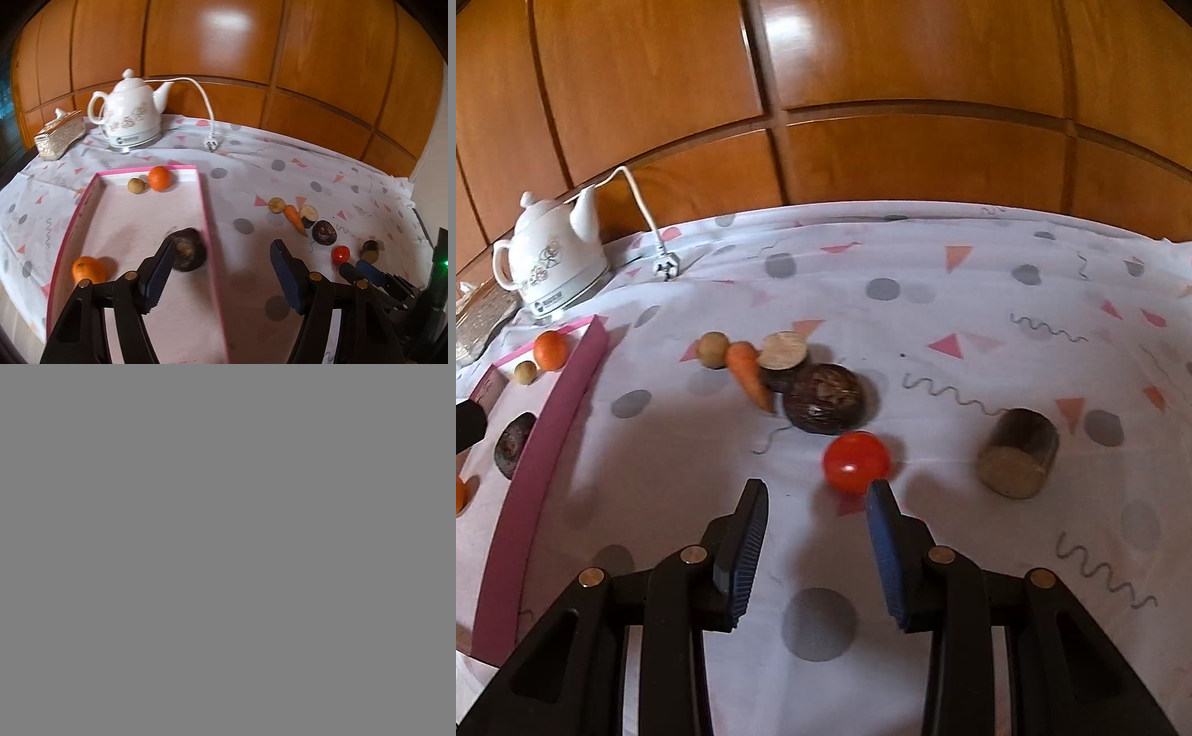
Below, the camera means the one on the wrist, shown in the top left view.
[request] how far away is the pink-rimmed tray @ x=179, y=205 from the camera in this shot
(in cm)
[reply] 24.5 centimeters or so.
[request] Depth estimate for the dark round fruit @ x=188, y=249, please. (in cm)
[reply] 16.9 centimeters from the camera.
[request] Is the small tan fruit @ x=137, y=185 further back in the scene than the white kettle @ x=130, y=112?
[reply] no
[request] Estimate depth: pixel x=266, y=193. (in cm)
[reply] The camera is 29.6 centimeters from pixel x=266, y=193.
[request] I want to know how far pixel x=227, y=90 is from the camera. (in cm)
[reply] 40.4 centimeters, roughly.
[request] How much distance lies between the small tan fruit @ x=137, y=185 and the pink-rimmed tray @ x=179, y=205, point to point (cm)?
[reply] roughly 7.6 centimeters
